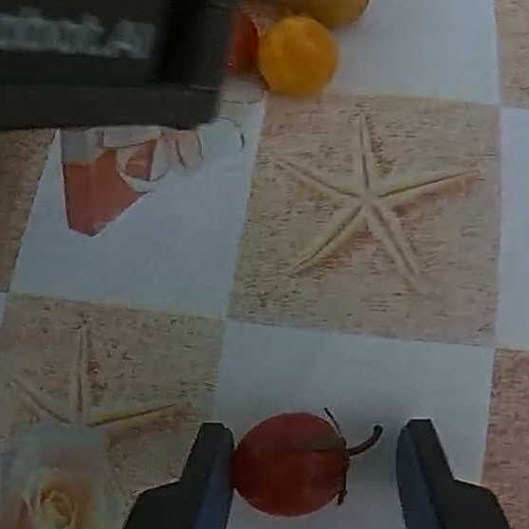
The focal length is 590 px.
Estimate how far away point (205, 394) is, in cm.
13.5
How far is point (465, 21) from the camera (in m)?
0.16
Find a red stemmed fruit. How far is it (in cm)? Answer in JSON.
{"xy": [290, 465], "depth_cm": 11.3}
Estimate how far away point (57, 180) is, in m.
0.16
